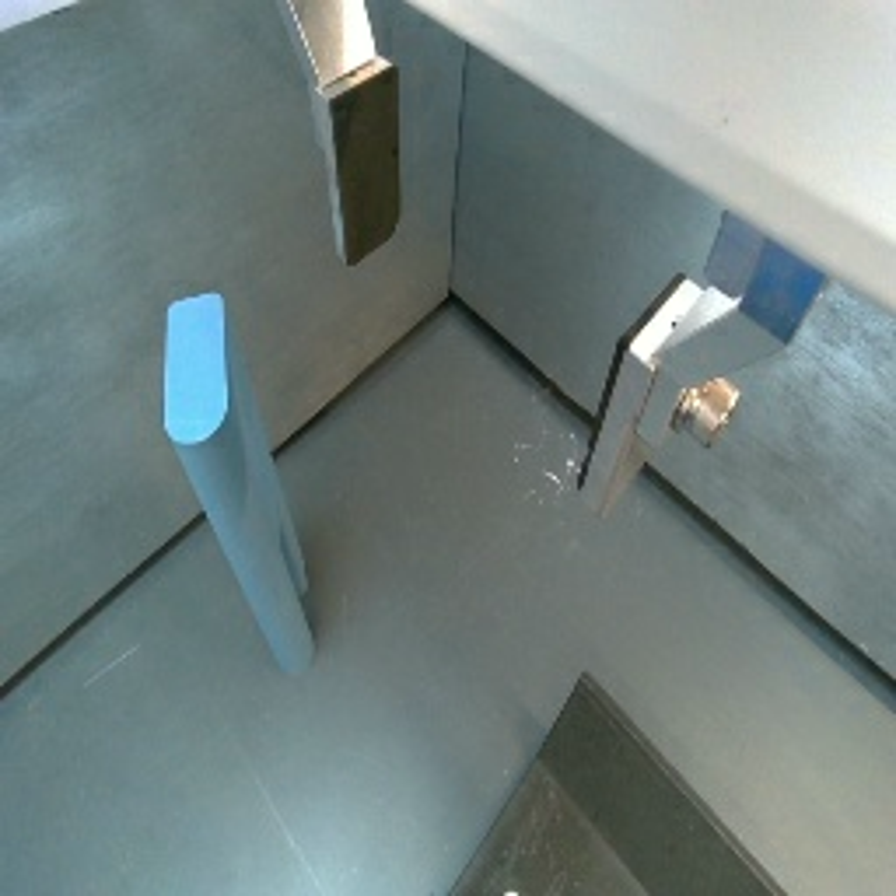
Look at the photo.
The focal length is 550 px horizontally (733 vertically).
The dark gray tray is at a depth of 24.6 cm.
